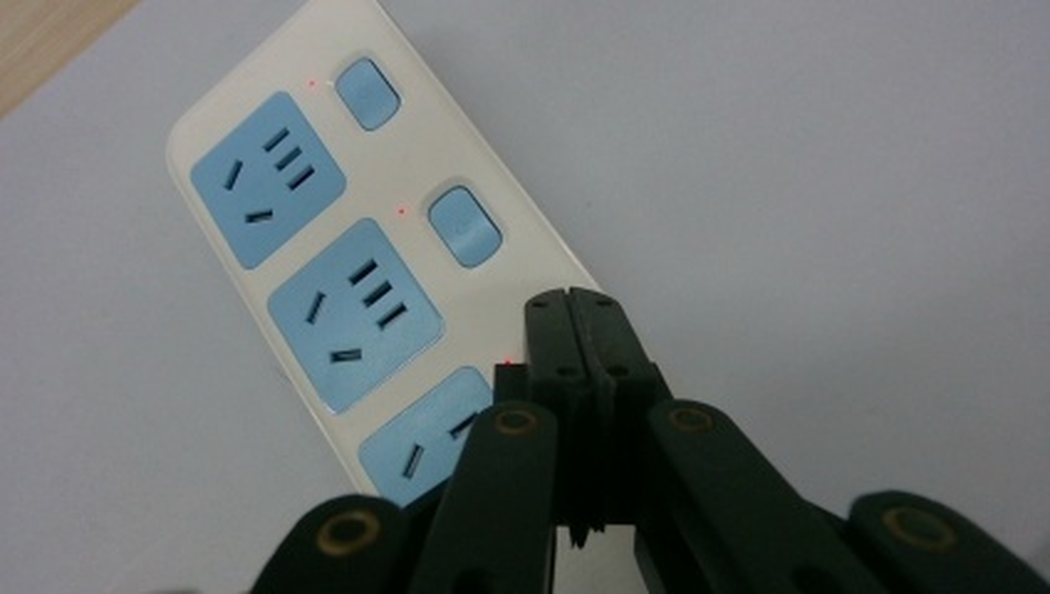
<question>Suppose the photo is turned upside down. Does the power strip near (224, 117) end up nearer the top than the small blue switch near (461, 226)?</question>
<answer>No</answer>
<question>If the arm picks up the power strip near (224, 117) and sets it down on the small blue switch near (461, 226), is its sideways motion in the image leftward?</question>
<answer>No</answer>
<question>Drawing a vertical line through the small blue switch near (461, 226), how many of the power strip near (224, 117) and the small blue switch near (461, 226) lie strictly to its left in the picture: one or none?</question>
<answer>One</answer>
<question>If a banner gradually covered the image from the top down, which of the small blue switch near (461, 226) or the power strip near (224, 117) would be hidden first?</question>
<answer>The power strip</answer>
